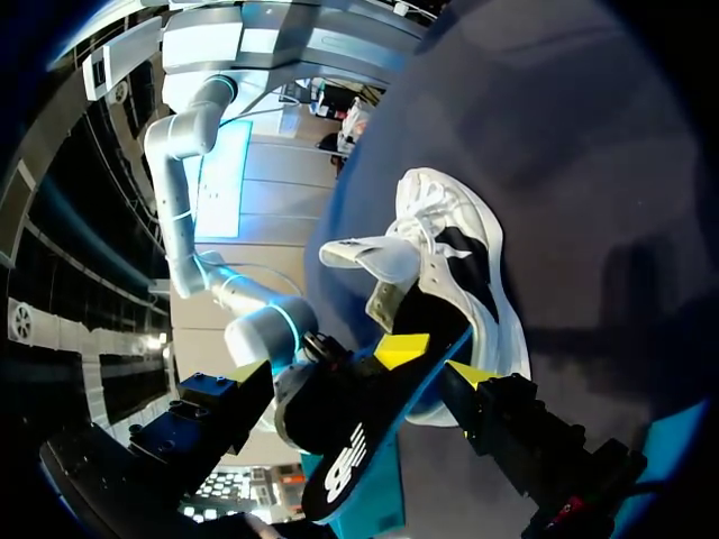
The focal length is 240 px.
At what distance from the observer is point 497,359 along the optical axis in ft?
0.541

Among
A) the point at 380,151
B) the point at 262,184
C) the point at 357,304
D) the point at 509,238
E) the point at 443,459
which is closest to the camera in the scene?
the point at 509,238

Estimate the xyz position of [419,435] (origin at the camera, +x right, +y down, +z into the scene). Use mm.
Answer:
(100, 257, 310)

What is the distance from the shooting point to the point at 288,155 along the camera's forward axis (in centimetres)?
260.5

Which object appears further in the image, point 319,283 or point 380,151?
point 319,283

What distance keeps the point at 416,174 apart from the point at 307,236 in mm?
2251

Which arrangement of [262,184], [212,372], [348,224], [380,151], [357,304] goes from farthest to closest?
[262,184] → [212,372] → [348,224] → [357,304] → [380,151]

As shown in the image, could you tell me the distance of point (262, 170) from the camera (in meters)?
2.423

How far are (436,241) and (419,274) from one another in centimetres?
4.1

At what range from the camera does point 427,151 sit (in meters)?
0.315

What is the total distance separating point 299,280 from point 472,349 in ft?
7.356

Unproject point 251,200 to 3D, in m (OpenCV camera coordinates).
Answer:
(-1.152, -0.810, 2.301)

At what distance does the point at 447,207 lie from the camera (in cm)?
21.7

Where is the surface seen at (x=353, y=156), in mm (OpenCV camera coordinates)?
(-12, -322, 588)

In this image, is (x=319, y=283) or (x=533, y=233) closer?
(x=533, y=233)

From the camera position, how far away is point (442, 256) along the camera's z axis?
0.643ft

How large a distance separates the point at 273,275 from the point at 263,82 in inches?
73.45

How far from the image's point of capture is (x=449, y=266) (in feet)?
0.625

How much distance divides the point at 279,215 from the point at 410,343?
2.421 meters

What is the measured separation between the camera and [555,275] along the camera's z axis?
155mm

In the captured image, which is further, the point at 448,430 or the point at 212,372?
the point at 212,372

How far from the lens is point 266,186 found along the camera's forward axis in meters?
2.408

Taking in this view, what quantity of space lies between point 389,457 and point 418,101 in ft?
2.108
